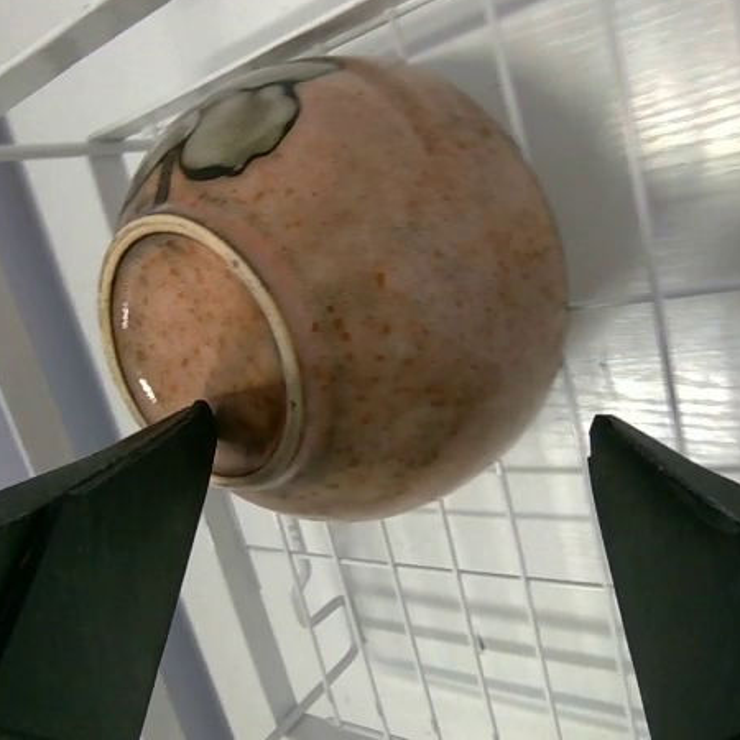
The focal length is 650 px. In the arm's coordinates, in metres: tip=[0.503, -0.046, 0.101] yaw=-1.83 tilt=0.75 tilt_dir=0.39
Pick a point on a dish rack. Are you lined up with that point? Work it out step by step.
Dish rack: pixel (729, 115)
Spot straight below the gripper: (402, 425)
Gap right in the image ≈ 0.052 m
Gap up in the image ≈ 0.071 m
Image right, in the arm's axes = (cos(yaw), sin(yaw)) = (cos(-1.83), sin(-1.83)) = (-0.256, -0.967)
Image up, in the arm's axes = (-sin(yaw), cos(yaw)) = (0.967, -0.256)
Move = gap right × image right + gap up × image up = 0.052 × (-0.256, -0.967) + 0.071 × (0.967, -0.256) = (0.055, -0.068) m
Goal = tip + move = (0.503, -0.046) + (0.055, -0.068) = (0.558, -0.114) m
Distance to move = √(0.055² + (-0.068)²) = 0.087 m
Lined up (within 0.02 m)? 0.087 ≥ 0.02, so no
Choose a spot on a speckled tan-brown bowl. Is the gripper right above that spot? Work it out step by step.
Speckled tan-brown bowl: pixel (334, 267)
Spot straight below the gripper: (402, 425)
Gap right in the image ≈ -0.005 m
Gap up in the image ≈ 0.039 m
Image right, in the arm's axes = (cos(yaw), sin(yaw)) = (cos(-1.83), sin(-1.83)) = (-0.256, -0.967)
Image up, in the arm's axes = (-sin(yaw), cos(yaw)) = (0.967, -0.256)
Move = gap right × image right + gap up × image up = -0.005 × (-0.256, -0.967) + 0.039 × (0.967, -0.256) = (0.039, -0.005) m
Goal = tip + move = (0.503, -0.046) + (0.039, -0.005) = (0.542, -0.051) m
Distance to move = √(0.039² + (-0.005)²) = 0.039 m
Lined up (within 0.02 m)? 0.039 ≥ 0.02, so no
